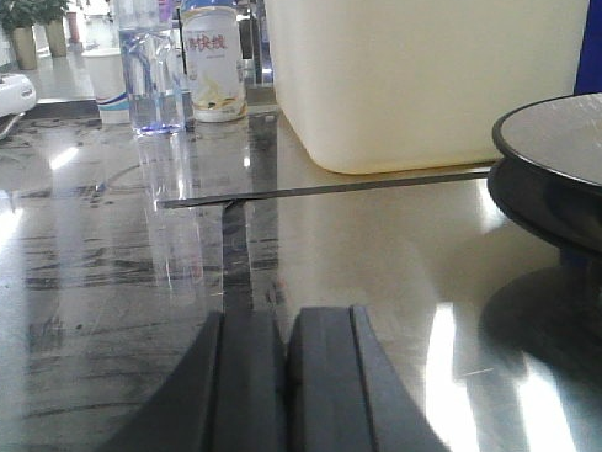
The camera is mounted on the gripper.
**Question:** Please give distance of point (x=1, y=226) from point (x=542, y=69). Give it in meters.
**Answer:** My estimate is 0.424 metres.

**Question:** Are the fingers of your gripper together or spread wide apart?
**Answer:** Close together

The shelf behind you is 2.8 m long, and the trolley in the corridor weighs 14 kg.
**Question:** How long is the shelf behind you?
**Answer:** The shelf behind you is 2.8 m long.

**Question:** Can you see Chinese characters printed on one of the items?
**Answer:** Yes, there are Chinese characters on one of the items.

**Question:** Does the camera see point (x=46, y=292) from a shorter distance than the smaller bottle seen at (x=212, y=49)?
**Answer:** yes

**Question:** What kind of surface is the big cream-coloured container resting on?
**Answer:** A shiny dark tabletop

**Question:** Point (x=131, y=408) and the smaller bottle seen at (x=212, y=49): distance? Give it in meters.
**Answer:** Approximately 0.494 metres.

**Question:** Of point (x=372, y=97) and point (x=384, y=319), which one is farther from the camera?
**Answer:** My answer is point (x=372, y=97).

